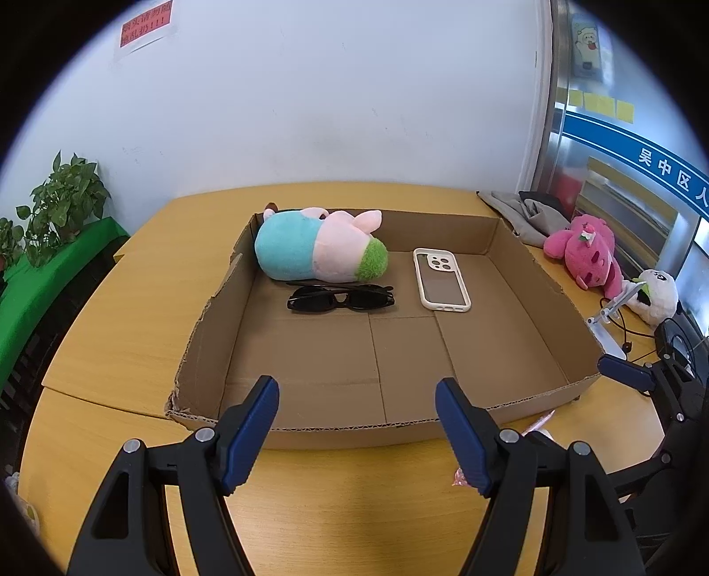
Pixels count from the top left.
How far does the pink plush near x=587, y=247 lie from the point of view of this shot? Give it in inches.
The distance between the lens and the pink plush near x=587, y=247 is 16.3 in.
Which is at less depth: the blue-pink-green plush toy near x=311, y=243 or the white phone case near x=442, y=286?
Comparing the blue-pink-green plush toy near x=311, y=243 and the white phone case near x=442, y=286, the smaller distance from the camera belongs to the blue-pink-green plush toy.
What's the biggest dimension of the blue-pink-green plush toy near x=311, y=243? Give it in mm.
The physical length of the blue-pink-green plush toy near x=311, y=243 comes to roughly 176 mm.
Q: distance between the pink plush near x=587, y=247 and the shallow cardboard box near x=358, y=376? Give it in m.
Going straight from the pink plush near x=587, y=247 to the shallow cardboard box near x=358, y=376 covers 0.543 m.
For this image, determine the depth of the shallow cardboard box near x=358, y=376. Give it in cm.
The distance between the lens and the shallow cardboard box near x=358, y=376 is 28.7 cm.
